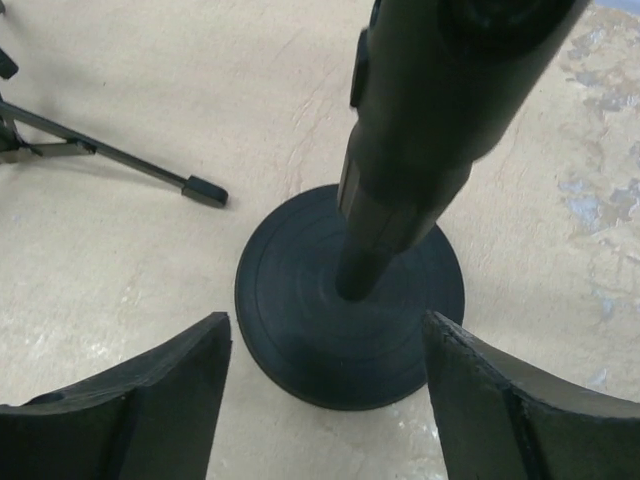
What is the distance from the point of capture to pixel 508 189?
0.772 feet

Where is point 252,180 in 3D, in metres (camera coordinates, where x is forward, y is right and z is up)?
(0.233, -0.036, 0.032)

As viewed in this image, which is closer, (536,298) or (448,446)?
(448,446)

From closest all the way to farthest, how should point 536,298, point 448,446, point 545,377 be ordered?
point 545,377
point 448,446
point 536,298

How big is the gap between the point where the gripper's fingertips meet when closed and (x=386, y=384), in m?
0.06

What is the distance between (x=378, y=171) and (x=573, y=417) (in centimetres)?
4.7

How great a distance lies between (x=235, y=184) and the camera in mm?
232

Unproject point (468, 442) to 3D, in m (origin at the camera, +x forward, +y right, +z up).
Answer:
(0.098, 0.034, -0.047)

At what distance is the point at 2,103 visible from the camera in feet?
0.59

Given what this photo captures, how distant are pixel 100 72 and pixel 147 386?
231mm

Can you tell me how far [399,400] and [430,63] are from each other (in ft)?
0.56

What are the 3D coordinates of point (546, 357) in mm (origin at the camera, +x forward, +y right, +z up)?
(207, 111, -57)

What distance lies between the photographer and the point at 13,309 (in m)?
0.21

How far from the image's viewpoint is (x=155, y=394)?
3.30 inches

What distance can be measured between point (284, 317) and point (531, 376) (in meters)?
0.12

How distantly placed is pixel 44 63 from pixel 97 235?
0.376 ft

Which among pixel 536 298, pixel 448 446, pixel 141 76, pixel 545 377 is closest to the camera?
pixel 545 377

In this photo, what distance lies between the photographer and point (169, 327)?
8.17 inches

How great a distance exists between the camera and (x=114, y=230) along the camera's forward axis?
22.2 centimetres

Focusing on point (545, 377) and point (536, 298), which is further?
point (536, 298)

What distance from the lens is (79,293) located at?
0.21 m

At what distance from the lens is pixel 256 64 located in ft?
0.84

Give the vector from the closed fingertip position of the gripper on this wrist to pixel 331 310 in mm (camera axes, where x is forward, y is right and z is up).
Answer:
(48, 3, -4)

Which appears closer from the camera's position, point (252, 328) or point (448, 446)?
point (448, 446)

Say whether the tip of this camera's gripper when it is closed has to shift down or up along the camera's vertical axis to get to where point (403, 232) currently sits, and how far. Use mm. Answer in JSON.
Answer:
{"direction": "up", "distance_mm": 30}

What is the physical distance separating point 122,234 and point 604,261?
0.25 m

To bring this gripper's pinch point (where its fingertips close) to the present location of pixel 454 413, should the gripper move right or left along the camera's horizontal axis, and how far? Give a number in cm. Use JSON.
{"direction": "right", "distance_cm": 3.2}
